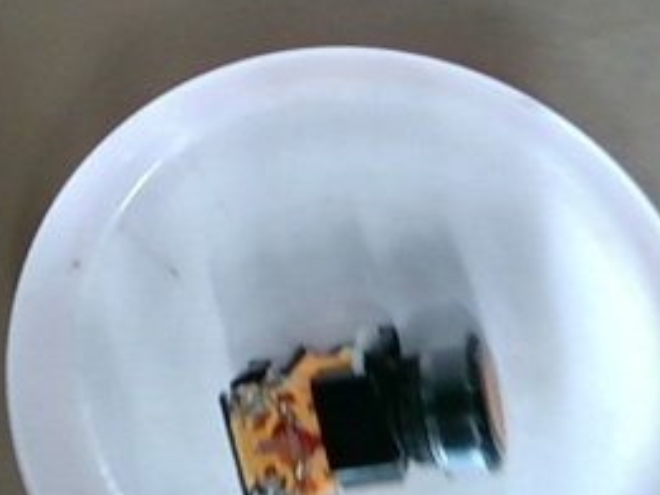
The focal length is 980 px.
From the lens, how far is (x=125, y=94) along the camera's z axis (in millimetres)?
270

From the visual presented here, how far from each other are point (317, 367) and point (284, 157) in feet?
0.18

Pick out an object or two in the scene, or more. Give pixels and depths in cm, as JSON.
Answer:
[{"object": "plate", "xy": [110, 304], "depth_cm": 27.7}, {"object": "switch", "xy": [365, 423], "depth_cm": 23.9}]

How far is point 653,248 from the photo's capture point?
0.24 meters

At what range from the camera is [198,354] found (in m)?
0.28

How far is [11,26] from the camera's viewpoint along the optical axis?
10.67 inches

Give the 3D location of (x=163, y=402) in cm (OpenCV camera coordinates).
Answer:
(-4.8, 4.4, 28.2)

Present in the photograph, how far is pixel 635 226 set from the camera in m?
0.24

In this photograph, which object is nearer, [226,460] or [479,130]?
[479,130]

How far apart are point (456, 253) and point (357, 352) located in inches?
1.52

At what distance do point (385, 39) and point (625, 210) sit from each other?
75mm

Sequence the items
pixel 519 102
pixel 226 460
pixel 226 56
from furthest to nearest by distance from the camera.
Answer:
pixel 226 460
pixel 226 56
pixel 519 102

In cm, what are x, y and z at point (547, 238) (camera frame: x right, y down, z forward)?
(5.6, -0.3, 25.4)

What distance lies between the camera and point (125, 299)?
10.87 inches

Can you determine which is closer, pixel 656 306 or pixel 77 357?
pixel 656 306

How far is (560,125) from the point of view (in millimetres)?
239

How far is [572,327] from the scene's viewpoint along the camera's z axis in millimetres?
258

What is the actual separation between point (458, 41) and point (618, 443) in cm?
11.2
